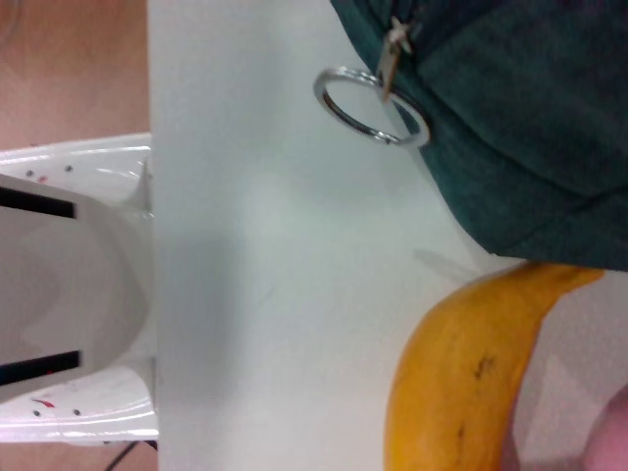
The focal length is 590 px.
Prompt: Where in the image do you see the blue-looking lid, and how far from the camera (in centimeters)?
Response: I'd need a view that shows the blue-looking lid, and this one doesn't.

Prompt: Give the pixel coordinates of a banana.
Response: column 461, row 384

